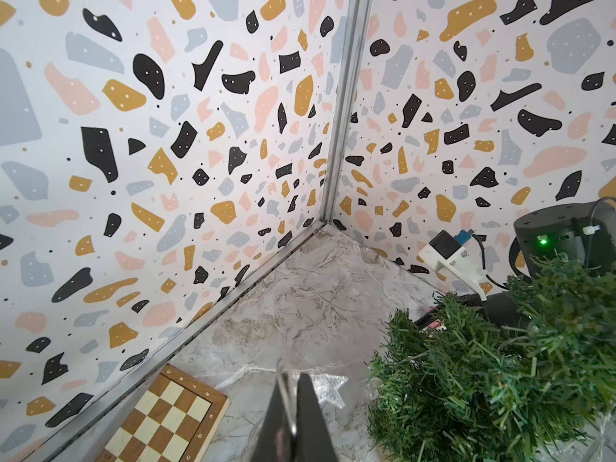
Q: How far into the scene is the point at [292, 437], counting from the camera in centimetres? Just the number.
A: 6.5
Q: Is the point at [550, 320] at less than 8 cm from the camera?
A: No
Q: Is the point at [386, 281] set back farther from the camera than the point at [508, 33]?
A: Yes
